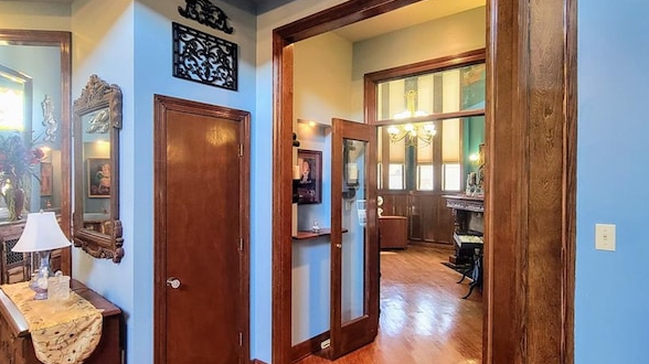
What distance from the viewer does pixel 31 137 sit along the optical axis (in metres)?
3.72

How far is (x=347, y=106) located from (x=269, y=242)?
5.81 feet

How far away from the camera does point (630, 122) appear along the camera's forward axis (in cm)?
170

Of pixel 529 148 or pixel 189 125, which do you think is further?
pixel 189 125

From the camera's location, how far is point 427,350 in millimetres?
3382

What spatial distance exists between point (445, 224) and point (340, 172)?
20.4 ft

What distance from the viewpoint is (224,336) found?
2.61m

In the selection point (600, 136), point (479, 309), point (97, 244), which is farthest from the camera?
point (479, 309)

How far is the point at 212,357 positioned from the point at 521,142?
2.44 metres

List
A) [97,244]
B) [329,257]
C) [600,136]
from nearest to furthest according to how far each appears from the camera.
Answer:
[600,136] → [97,244] → [329,257]

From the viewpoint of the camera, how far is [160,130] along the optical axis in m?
2.24

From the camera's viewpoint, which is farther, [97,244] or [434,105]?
[434,105]

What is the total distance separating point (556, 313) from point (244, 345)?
211 centimetres

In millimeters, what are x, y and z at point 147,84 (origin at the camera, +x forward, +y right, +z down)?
(2194, -1113, -613)

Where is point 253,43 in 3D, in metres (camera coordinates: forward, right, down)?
(2.82, -0.57, -1.11)

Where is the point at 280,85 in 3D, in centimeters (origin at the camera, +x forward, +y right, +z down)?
(269, -33, -73)

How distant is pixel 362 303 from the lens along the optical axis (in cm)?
355

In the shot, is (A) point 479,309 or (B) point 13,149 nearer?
(B) point 13,149

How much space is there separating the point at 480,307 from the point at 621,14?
380 centimetres

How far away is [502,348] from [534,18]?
68.9 inches

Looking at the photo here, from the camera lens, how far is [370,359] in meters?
3.19

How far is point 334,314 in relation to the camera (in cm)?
315

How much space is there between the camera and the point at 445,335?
3723 millimetres
